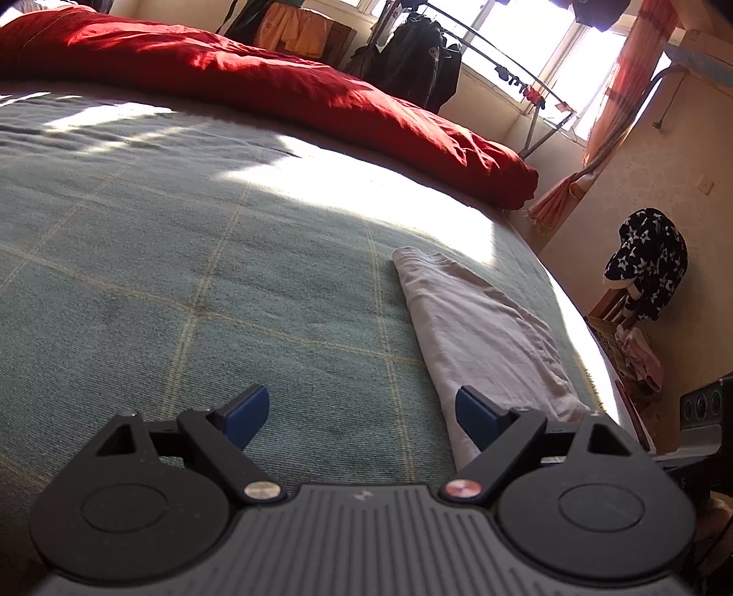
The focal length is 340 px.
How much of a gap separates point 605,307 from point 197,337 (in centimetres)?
145.4

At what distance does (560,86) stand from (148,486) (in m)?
3.210

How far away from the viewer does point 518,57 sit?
80.63 inches

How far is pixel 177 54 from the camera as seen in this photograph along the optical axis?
51.4 centimetres

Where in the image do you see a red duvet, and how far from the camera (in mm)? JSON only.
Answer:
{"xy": [284, 96], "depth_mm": 636}

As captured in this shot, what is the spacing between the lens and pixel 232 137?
49.8cm

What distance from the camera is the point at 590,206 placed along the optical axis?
1622 millimetres

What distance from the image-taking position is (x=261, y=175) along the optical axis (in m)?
0.431

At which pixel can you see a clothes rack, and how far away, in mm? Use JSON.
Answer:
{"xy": [531, 130], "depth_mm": 2170}

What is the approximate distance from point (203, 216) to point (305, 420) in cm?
22.8

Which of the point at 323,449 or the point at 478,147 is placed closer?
the point at 323,449

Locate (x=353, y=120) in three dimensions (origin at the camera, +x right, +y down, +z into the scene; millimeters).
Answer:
(-20, -440, 710)

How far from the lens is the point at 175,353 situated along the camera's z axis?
0.631ft

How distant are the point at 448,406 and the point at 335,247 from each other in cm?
20.9

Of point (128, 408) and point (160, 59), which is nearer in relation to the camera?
point (128, 408)

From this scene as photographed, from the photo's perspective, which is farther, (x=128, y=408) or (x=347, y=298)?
(x=347, y=298)

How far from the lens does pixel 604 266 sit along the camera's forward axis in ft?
4.886

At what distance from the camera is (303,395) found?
8.73 inches

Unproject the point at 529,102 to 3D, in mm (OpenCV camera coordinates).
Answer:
(1436, -1784, 2284)

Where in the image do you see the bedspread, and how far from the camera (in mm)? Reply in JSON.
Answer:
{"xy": [183, 275], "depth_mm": 245}
